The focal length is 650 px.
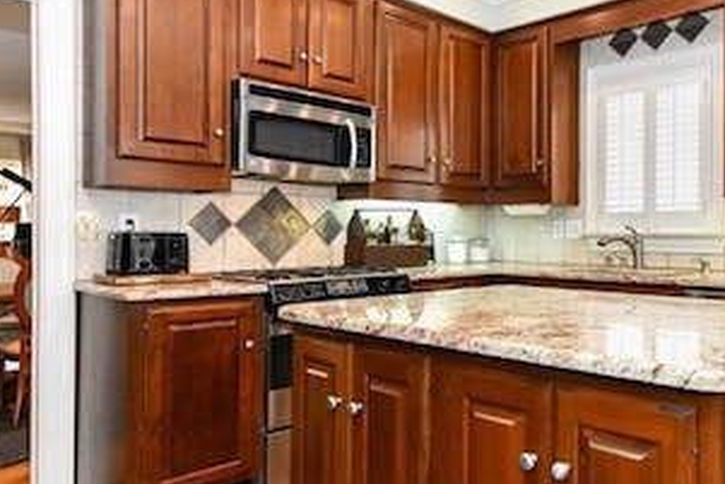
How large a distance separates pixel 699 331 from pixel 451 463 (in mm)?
584

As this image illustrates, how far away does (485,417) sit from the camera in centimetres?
128

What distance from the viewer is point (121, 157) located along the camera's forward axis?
2.89 metres

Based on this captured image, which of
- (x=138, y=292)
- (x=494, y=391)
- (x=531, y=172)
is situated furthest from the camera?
(x=531, y=172)

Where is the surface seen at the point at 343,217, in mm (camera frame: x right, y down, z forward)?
(-72, -144, 3976)

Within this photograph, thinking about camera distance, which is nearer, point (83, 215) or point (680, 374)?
point (680, 374)

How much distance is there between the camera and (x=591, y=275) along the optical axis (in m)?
3.25

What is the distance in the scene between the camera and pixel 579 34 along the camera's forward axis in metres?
3.63

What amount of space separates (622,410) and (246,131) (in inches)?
95.8

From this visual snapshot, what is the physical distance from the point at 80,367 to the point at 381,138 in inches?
69.2

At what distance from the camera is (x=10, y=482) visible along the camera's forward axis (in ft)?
11.0

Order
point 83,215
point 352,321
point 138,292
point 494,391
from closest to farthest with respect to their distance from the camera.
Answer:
point 494,391 < point 352,321 < point 138,292 < point 83,215

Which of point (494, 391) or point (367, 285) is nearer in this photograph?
point (494, 391)

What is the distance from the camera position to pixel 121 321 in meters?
2.70

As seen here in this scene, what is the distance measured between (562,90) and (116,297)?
2663 millimetres

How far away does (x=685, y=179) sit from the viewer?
133 inches

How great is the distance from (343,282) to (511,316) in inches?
64.4

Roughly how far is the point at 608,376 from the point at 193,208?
8.72 ft

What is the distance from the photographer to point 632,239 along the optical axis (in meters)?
3.63

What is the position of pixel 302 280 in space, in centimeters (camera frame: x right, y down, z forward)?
(-22, 17, 297)

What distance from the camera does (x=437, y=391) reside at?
1.39 metres

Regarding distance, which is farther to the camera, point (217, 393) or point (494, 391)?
point (217, 393)

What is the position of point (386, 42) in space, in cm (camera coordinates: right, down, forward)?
(16, -111, 366)
